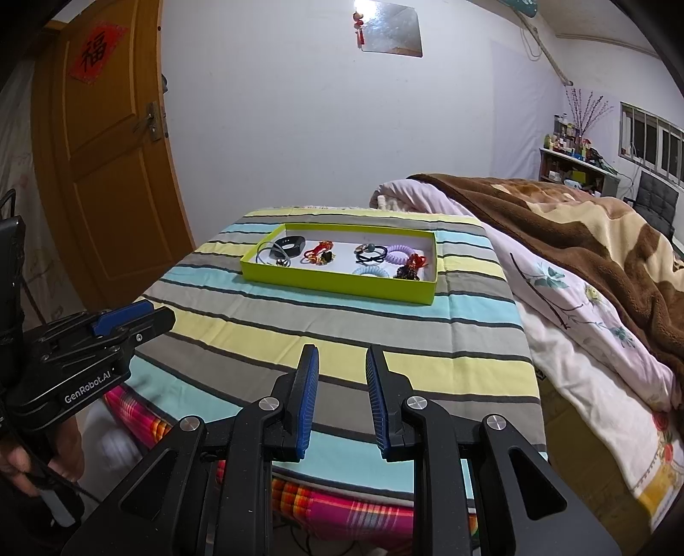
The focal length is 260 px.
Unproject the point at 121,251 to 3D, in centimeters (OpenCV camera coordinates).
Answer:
(-115.8, -18.8, 102.9)

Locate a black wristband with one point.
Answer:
(291,245)

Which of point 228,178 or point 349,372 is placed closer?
point 349,372

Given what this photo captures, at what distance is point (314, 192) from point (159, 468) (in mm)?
1536

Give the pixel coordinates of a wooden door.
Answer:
[111,171]

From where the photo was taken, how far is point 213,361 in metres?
0.259

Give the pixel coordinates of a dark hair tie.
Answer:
(369, 255)

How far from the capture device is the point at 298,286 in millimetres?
363

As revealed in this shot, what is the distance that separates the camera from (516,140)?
4.949 feet

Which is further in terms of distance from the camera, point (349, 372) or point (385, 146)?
point (385, 146)

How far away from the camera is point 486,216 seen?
64.5 cm

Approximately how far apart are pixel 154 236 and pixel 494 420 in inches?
54.35

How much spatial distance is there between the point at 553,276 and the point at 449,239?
0.245m

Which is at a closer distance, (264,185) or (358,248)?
(358,248)

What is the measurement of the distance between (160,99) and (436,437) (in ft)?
4.232

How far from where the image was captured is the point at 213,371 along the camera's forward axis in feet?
0.810

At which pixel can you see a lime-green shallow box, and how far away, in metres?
(338, 285), 0.340 metres

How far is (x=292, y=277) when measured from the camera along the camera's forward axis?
1.168 feet

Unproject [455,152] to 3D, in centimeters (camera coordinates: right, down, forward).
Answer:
(78.8, -91.0, 149.2)

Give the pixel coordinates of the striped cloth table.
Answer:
(385, 342)

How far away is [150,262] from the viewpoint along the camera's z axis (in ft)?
3.602

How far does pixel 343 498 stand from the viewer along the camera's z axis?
0.144m
